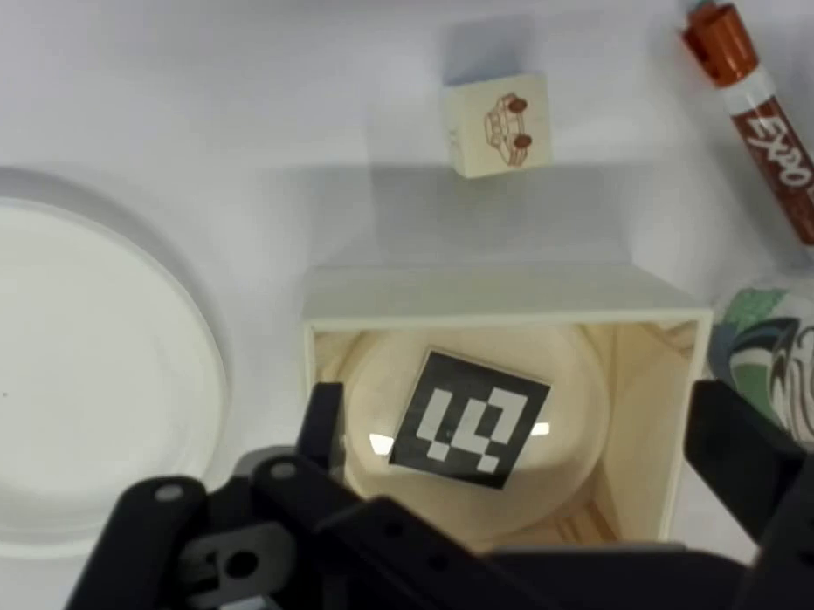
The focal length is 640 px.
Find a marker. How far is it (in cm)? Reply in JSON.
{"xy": [714, 36], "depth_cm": 21.6}
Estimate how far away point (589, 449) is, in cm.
27.7
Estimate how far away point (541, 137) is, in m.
0.21
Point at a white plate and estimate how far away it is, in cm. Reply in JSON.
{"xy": [31, 369], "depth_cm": 25.1}
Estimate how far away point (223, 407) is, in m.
0.26
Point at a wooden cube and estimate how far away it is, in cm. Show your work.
Position in the image: (497, 110)
Edges: (491, 80), (507, 171)
Size in the image = sqrt((507 - 491)^2 + (171 - 80)^2) = 92 px
Actual size: about 3.0 cm
Distance = focal length * actual size / size in the image = 640 * 3.0 / 92 = 20.9 cm
